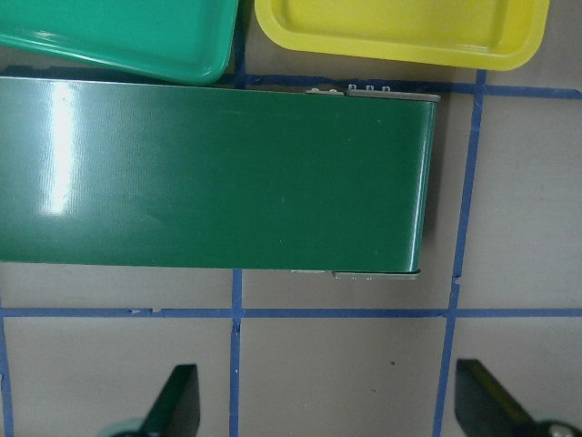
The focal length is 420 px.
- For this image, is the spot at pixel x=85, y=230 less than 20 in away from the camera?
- yes
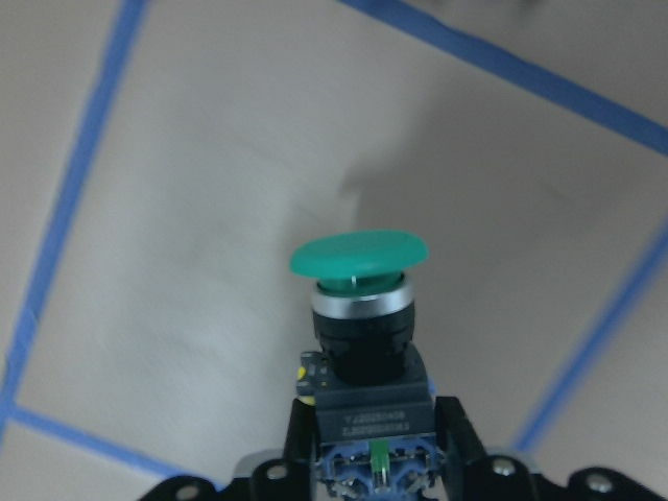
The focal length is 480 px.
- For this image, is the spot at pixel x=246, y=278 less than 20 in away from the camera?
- yes
